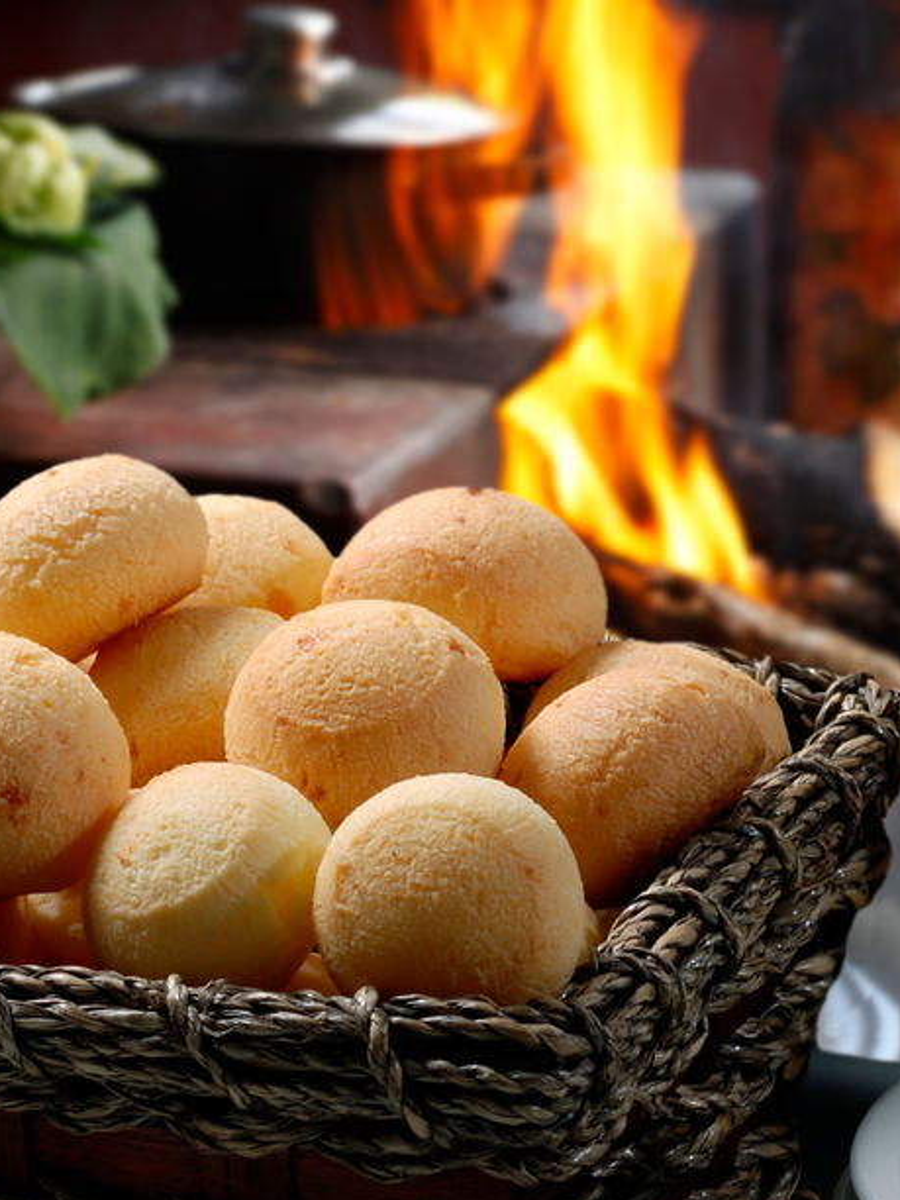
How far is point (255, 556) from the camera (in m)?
0.810
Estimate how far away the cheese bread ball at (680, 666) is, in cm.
78.0
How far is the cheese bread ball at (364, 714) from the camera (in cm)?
72.7
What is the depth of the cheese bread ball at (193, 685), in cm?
76.1
